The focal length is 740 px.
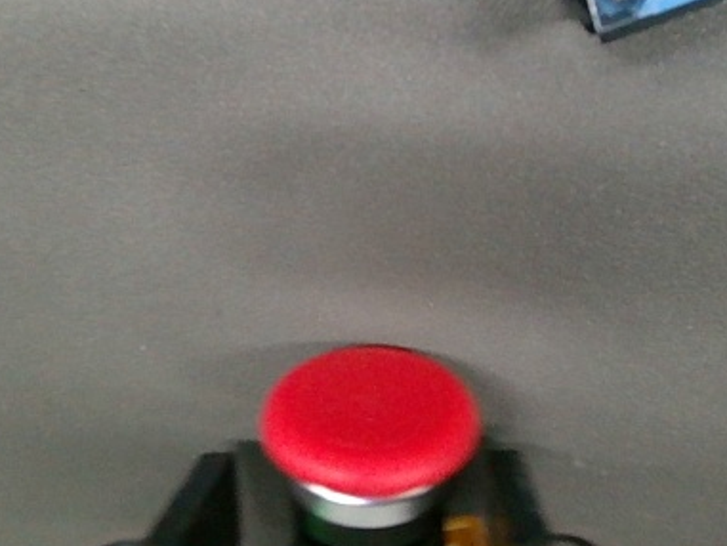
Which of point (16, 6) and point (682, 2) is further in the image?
point (16, 6)

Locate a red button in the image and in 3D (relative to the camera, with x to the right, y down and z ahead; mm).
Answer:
[371, 422], at (1, 26, 130)

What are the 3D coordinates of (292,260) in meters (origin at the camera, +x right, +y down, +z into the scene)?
(-0.014, -0.003, 0.146)

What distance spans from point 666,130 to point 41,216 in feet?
0.394

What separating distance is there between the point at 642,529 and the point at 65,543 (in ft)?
0.437

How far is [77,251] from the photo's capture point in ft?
0.495

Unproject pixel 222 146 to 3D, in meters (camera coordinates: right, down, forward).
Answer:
(-0.026, -0.024, 0.139)

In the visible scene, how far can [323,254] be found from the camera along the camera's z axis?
14.5 cm

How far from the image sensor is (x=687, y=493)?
156mm

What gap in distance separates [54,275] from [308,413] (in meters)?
0.062

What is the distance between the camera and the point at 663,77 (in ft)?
0.406

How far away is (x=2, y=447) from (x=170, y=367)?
0.047 meters

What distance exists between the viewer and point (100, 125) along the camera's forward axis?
140 mm

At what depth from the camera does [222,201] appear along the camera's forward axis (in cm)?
14.3

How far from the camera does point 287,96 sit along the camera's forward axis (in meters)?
0.133

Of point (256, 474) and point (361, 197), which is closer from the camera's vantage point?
point (361, 197)

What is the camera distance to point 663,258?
13.6 cm

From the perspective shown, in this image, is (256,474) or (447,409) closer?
(447,409)
